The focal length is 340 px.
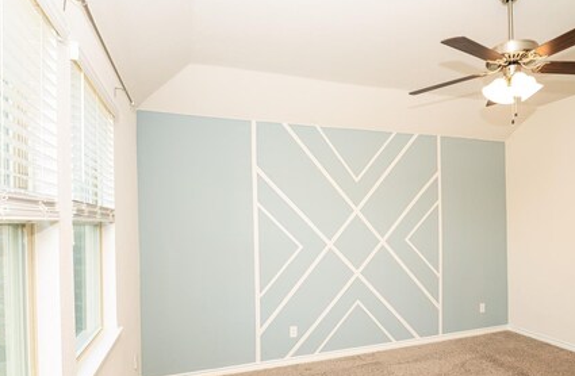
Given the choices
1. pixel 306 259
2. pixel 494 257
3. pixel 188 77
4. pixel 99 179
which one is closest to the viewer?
pixel 99 179

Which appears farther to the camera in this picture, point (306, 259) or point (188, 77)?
point (306, 259)

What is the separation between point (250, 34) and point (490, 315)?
4.56 meters

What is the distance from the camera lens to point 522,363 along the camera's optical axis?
3.32m

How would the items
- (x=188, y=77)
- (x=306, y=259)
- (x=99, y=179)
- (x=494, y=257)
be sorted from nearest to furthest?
(x=99, y=179), (x=188, y=77), (x=306, y=259), (x=494, y=257)

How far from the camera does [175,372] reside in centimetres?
327

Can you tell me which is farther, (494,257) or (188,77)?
(494,257)

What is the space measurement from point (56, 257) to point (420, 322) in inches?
158

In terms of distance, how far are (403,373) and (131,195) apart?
10.2ft

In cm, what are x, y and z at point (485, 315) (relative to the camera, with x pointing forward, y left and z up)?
(433, -272, -176)

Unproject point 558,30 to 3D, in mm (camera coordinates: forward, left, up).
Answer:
(2448, -2008, 1155)

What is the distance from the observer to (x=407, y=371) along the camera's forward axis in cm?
328

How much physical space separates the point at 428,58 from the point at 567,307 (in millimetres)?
3387

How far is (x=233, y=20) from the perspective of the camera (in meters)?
2.42

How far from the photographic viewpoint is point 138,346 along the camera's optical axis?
10.0ft

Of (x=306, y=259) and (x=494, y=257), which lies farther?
(x=494, y=257)

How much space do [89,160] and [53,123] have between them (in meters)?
0.59

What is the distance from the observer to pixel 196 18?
239 cm

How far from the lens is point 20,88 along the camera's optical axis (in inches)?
46.4

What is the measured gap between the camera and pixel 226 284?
3503 mm

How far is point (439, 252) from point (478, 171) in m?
1.28

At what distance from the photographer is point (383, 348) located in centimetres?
387

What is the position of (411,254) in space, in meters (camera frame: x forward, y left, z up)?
(4.13, -1.59, -0.86)
